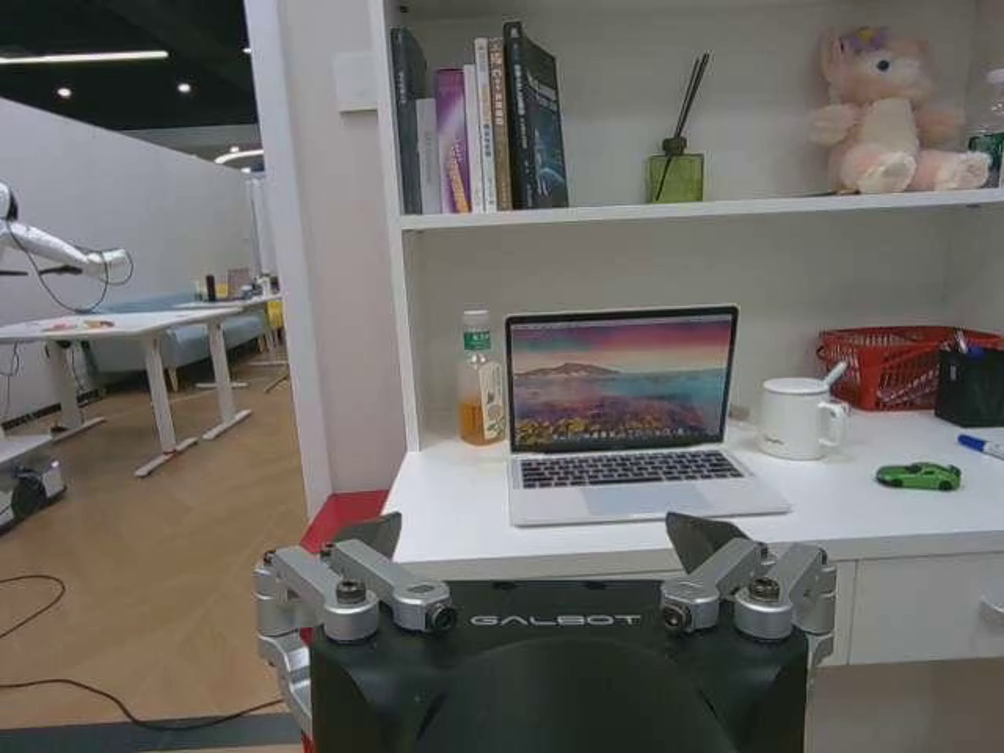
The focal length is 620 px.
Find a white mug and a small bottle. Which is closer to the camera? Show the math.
White mug: pixel (803, 424), depth ≈ 81.0 cm
Small bottle: pixel (479, 375), depth ≈ 92.3 cm
Depths: 81.0 < 92.3
Answer: white mug
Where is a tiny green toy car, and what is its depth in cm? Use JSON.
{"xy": [932, 477], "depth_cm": 71.0}
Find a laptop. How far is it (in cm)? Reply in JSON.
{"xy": [618, 392], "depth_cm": 83.0}
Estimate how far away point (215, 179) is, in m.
4.305
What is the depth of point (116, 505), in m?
2.740
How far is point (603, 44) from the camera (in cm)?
102.8
